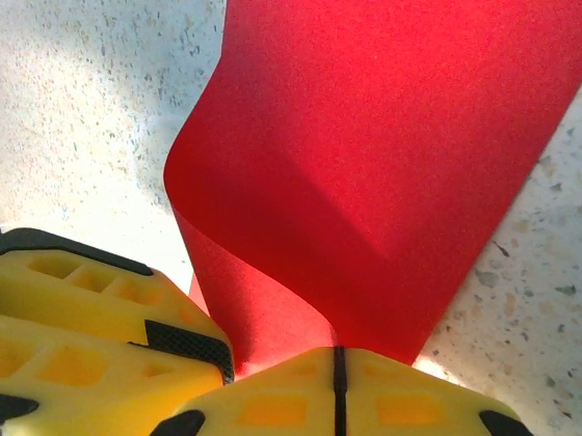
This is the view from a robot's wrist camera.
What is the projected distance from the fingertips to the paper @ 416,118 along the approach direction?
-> 1.5 cm
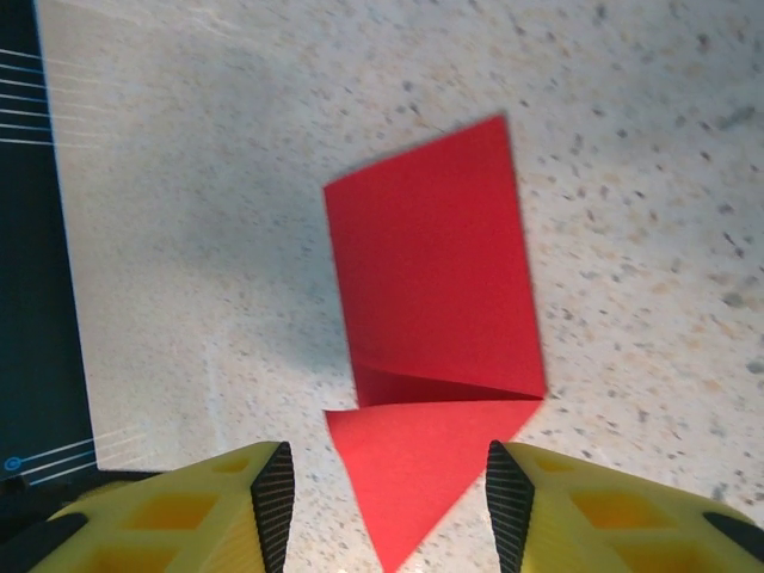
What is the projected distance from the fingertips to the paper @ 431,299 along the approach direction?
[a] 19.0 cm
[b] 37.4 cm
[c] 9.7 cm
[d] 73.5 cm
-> [c] 9.7 cm
